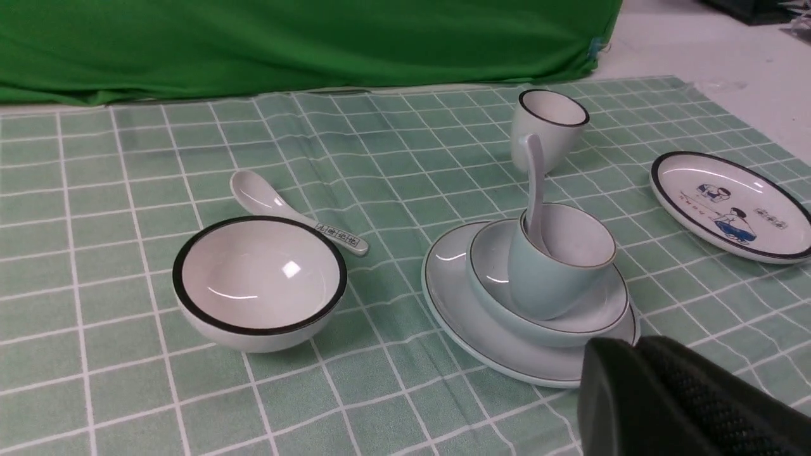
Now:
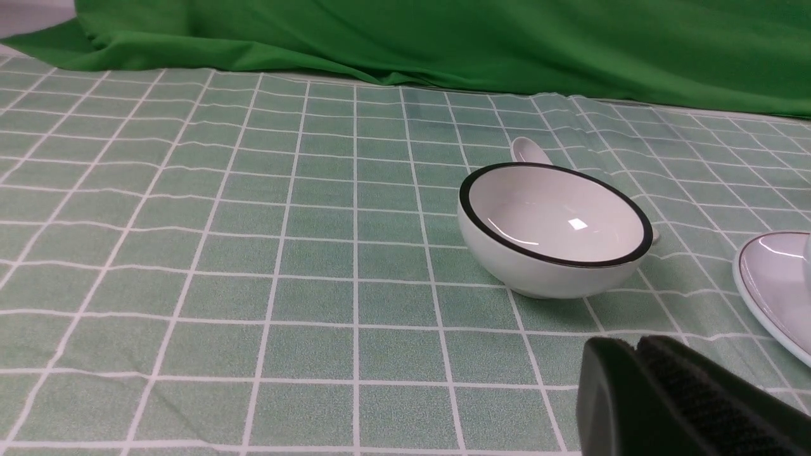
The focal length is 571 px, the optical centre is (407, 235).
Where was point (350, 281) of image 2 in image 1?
[79, 377]
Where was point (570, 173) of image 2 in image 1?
[278, 221]
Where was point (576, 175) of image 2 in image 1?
[283, 222]
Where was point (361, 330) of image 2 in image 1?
[97, 431]
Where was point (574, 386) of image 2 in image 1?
[299, 425]
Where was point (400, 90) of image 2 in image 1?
[111, 112]
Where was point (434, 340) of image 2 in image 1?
[171, 419]
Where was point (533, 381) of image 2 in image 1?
[263, 432]
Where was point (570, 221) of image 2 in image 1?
[284, 268]
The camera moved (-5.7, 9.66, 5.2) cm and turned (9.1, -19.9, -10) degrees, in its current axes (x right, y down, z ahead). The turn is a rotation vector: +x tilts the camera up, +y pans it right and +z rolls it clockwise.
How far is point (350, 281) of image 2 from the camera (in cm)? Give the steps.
Match in image 1: (79, 377)
Lens distortion: small
Without the rotation = (79, 377) rotated by (-9.1, 19.9, 10) degrees = (273, 414)
Parallax in y = 414 − 281 = 133 px
Pixels from centre = 414 − 235 = 179 px
Depth = (focal length × move down − pixels from centre × move ahead) / parallax = (571 × 9.66 − 179 × 5.2) / 133 = (5515.86 − 930.8) / 133 = 4585.06 / 133 = 34.5 cm
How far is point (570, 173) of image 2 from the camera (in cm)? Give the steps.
Match in image 1: (278, 221)
Lens distortion: small
Without the rotation = (278, 221) rotated by (-9.1, 19.9, 10) degrees = (474, 307)
Parallax in y = 307 − 173 = 134 px
Pixels from centre = 307 − 235 = 72 px
Depth = (focal length × move down − pixels from centre × move ahead) / parallax = (571 × 9.66 − 72 × 5.2) / 134 = (5515.86 − 374.4) / 134 = 5141.46 / 134 = 38.4 cm
